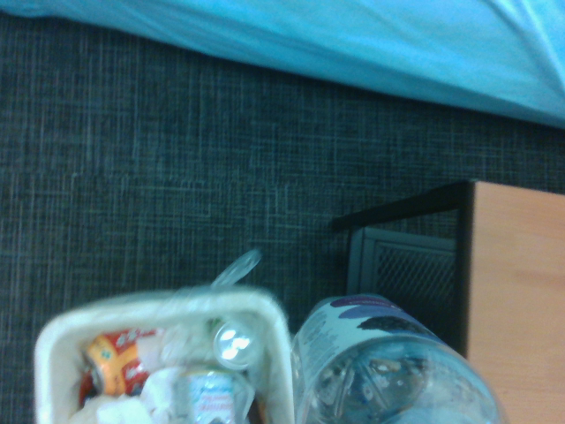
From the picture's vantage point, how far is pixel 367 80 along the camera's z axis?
2.358ft

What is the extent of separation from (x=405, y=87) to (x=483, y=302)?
364 mm

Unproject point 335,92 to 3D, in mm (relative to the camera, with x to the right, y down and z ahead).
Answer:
(81, -179, 835)

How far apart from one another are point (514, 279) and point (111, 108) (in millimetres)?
585

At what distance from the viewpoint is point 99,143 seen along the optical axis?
768mm

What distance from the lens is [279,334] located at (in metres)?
0.456

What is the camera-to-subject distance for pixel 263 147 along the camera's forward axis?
80.9cm

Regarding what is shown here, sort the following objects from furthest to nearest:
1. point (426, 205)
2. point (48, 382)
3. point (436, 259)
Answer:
point (436, 259) → point (426, 205) → point (48, 382)

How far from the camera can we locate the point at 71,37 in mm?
771

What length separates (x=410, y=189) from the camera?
846 millimetres

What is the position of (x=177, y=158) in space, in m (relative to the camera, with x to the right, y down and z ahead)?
(-0.155, -0.071, 0.786)

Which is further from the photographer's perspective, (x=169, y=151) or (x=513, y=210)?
(x=169, y=151)

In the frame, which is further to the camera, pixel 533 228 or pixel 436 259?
pixel 436 259

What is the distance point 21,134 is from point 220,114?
10.88 inches

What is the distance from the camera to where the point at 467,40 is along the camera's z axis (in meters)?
0.612

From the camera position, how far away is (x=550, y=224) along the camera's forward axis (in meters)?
0.444

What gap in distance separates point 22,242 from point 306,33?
0.475 metres

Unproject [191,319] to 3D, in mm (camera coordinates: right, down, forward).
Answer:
(-77, 93, 445)

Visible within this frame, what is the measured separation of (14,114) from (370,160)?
0.520 m

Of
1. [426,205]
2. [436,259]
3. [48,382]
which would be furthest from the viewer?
[436,259]

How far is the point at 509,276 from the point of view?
436 mm

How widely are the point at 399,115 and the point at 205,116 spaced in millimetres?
305

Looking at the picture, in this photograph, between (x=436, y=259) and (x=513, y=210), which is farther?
(x=436, y=259)
